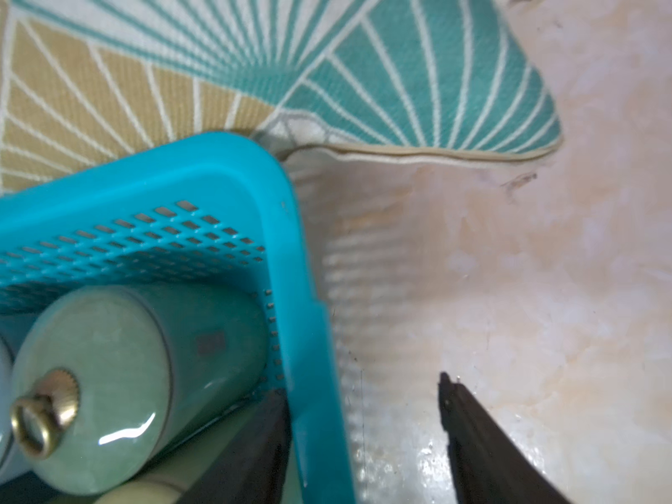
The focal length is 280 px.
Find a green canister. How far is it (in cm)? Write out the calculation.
Position in the image: (103, 393)
Edge pixels: (80, 289), (181, 440)
Span in the image = sqrt((181 - 80)^2 + (440 - 289)^2) = 182 px
Actual span ≈ 7.6 cm
Distance = focal length * actual span / span in the image = 280 * 7.6 / 182 = 11.7 cm
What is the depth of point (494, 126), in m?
0.100
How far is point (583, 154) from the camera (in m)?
0.177
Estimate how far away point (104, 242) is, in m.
0.136
